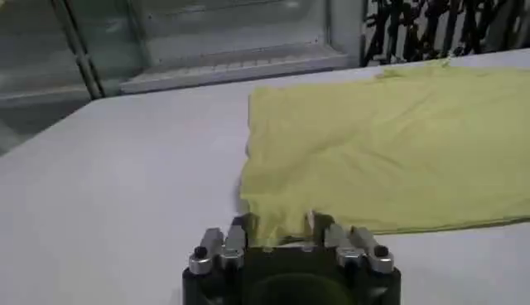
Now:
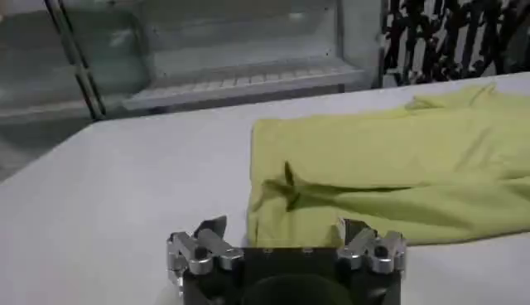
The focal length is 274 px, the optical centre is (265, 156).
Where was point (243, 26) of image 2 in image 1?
[235, 13]
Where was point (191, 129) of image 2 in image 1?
[184, 103]
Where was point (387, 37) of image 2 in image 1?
[372, 24]
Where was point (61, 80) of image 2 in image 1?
[60, 66]
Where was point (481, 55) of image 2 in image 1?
[461, 42]
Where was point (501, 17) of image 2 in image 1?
[481, 5]
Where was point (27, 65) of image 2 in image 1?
[27, 51]
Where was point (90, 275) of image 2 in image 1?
[106, 199]
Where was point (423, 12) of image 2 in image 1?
[405, 0]
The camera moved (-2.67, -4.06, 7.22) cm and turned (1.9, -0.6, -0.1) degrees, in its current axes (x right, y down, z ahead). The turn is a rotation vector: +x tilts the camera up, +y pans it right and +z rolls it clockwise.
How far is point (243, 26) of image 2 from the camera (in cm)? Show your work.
Same point in image 1: (235, 13)
Lens distortion: small
Without the rotation = (235, 13) rotated by (-1.9, 0.6, 0.1) degrees = (239, 24)
Parallax in x = 239 - 243 = -4 px, too small to triangulate
Depth by eye ≈ 124.3 cm
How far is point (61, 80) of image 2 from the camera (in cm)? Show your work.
Same point in image 1: (60, 66)
Lens distortion: small
Without the rotation = (60, 66) rotated by (-1.9, 0.6, 0.1) degrees = (67, 76)
Parallax in x = 67 - 61 = 6 px, too small to triangulate
Depth by eye ≈ 131.6 cm
